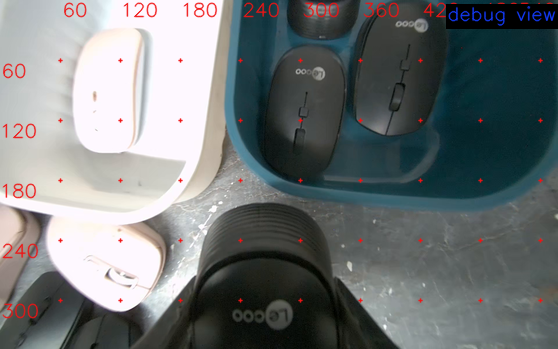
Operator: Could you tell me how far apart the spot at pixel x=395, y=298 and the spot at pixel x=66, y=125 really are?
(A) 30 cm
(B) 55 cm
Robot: A
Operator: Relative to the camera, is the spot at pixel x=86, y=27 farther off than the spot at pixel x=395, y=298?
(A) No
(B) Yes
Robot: B
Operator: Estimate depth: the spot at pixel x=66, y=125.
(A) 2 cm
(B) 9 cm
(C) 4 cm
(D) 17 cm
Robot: D
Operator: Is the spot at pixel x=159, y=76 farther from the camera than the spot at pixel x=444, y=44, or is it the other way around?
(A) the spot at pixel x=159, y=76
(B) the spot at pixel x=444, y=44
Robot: A
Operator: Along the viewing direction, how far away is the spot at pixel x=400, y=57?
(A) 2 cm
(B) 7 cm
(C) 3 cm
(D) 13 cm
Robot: D
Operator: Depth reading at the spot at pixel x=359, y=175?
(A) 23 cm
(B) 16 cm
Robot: B
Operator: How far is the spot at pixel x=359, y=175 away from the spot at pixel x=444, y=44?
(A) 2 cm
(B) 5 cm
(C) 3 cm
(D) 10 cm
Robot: D
